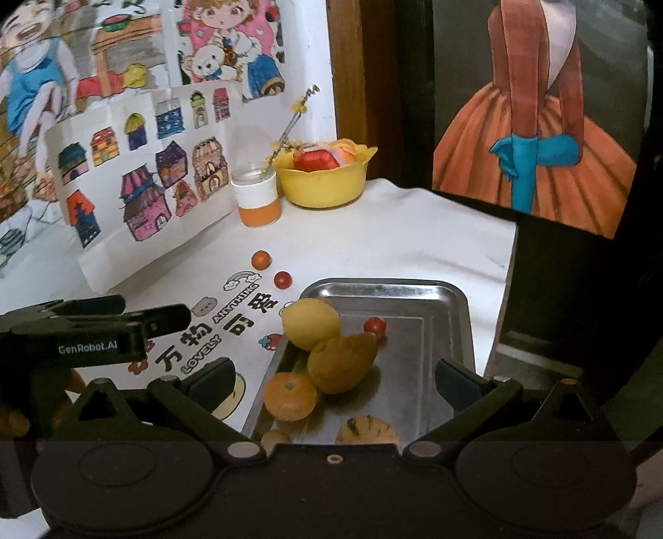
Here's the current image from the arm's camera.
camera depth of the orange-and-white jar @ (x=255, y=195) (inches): 21
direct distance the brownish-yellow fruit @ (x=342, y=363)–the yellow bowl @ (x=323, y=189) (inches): 15
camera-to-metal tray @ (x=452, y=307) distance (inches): 14
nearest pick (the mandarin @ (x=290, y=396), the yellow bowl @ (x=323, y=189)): mandarin
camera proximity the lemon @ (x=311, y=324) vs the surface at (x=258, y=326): lemon @ (x=311, y=324)
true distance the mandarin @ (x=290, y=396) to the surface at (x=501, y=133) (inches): 31
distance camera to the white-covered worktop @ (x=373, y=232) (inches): 21
